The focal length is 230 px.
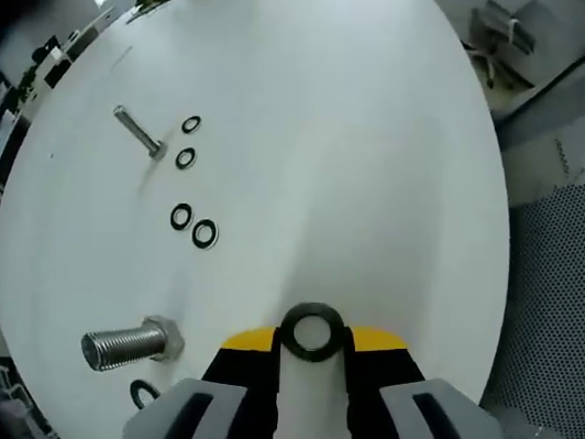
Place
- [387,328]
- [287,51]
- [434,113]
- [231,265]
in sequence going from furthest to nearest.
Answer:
[287,51]
[434,113]
[231,265]
[387,328]

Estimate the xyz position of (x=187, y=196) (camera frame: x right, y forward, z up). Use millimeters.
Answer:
(-75, 154, 17)

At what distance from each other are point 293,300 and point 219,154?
0.114 m

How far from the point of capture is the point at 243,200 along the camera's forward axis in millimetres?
149

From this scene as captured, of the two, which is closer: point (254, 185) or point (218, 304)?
point (218, 304)

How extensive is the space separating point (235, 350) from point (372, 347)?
0.178 ft

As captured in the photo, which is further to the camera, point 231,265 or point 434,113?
point 434,113

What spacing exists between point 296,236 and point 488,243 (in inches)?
5.51

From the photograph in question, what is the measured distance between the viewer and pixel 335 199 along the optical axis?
14.3 cm

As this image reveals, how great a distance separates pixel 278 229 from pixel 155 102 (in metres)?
0.198

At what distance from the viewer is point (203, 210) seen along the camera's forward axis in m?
0.150

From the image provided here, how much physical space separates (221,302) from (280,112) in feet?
0.466

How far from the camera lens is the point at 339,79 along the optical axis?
0.175 m

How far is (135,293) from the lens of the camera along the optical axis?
13.7 cm

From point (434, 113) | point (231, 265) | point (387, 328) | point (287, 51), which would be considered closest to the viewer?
point (387, 328)

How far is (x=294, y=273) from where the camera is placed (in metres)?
0.132

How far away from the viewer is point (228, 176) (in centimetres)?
15.5

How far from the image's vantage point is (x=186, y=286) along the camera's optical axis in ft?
0.445

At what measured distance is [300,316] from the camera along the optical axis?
0.404 ft

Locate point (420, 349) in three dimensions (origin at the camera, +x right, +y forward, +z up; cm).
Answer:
(7.7, 11.0, -8.0)

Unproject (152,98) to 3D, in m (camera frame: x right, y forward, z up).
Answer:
(-0.158, 0.198, 0.134)

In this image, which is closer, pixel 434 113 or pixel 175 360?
pixel 175 360

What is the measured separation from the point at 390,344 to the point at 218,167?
151mm
